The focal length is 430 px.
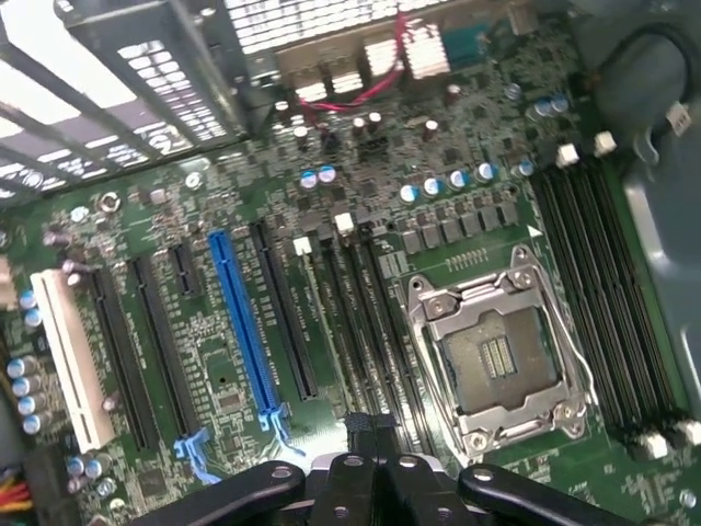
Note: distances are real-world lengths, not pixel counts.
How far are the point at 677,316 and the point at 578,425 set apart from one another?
0.076 m

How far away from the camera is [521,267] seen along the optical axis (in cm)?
21.8

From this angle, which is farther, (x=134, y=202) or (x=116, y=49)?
(x=134, y=202)

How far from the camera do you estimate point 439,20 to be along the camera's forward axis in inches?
7.81

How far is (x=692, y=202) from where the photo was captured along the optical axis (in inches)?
7.64

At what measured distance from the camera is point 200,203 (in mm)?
218

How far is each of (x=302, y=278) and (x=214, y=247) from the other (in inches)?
1.81

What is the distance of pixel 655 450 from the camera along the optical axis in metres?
0.205

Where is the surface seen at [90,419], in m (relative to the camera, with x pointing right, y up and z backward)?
(-0.120, -0.070, -0.198)

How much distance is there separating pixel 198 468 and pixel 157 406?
0.126ft

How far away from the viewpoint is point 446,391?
0.217 metres

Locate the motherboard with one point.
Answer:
(460,258)

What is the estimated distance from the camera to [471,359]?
0.714 feet

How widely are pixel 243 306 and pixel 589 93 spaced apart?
0.697 ft

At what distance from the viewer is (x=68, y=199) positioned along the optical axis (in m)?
0.216

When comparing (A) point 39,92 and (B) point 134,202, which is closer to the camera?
(A) point 39,92

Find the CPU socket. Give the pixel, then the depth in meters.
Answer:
(498, 355), 0.220 meters

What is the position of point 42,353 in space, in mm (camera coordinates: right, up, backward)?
(-151, -42, -209)

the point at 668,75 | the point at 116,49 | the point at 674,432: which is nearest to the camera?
the point at 116,49
